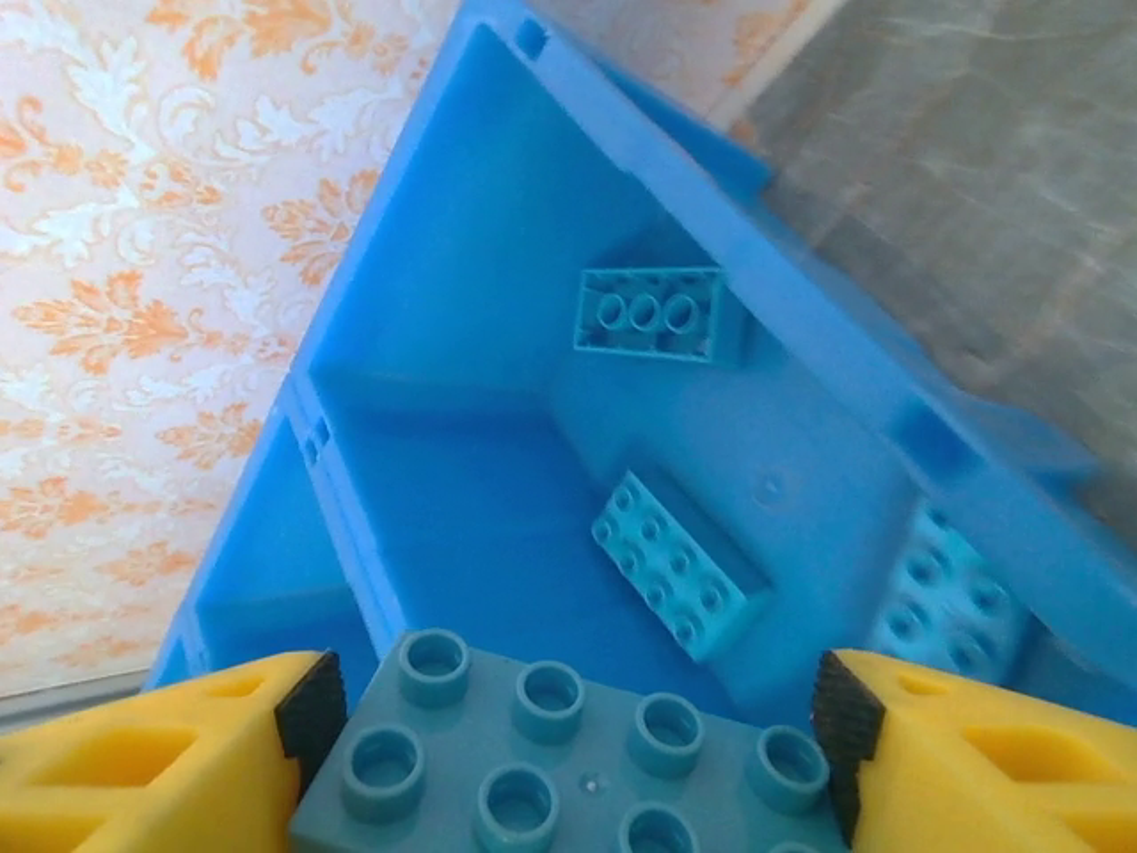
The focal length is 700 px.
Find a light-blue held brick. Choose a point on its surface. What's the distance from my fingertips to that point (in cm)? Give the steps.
Where the fingertips would meet: at (578, 682), depth ≈ 9.3 cm
Light-blue held brick: at (569, 747), depth ≈ 8.5 cm
Ahead = object depth - fingertip depth = 8.5 - 9.3 = -0.8 cm
Right of the fingertips ≈ -0.1 cm
Down from the fingertips ≈ 0.5 cm
Total distance = sqrt(ahead^2 + right^2 + down^2) = sqrt((-0.8)^2 + (-0.1)^2 + 0.5^2) = 0.9 cm
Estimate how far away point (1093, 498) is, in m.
0.179
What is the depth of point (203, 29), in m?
0.193
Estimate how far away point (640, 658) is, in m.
0.237
